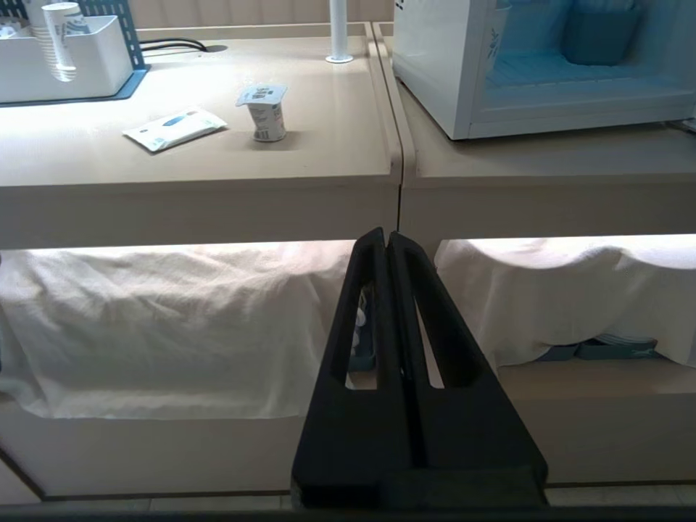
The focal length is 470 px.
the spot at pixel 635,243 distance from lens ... 0.86 m
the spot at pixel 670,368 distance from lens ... 0.95 m
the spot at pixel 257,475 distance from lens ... 1.09 m
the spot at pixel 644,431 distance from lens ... 1.00 m
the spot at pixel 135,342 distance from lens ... 0.91 m
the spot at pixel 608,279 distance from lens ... 0.86 m
